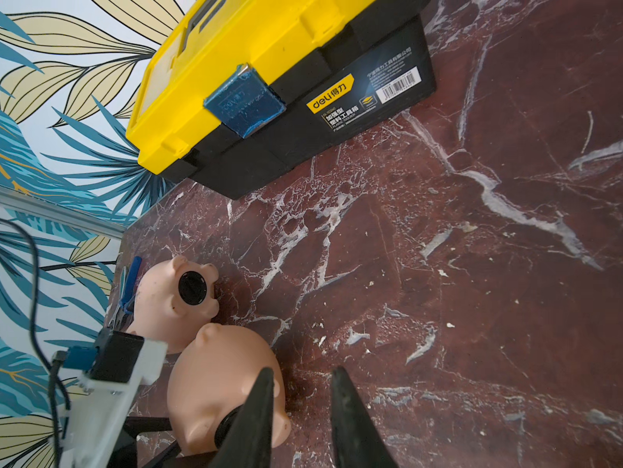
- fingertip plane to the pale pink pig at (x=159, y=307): 0.190 meters
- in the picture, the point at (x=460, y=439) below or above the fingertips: Below
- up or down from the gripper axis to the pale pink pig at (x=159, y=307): Down
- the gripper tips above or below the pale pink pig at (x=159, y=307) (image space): Below
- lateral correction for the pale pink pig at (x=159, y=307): Left
